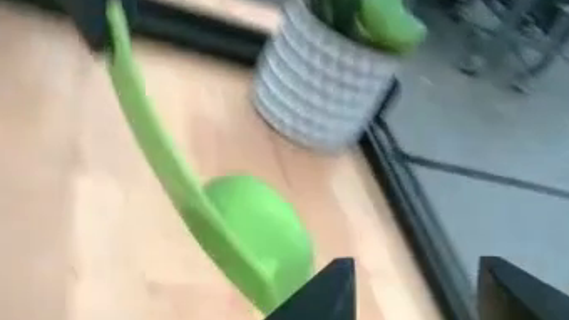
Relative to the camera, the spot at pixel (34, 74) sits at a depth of 48.7 centimetres.
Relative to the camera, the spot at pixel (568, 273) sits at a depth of 220.3 centimetres.
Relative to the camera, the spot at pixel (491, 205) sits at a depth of 237.1 centimetres.
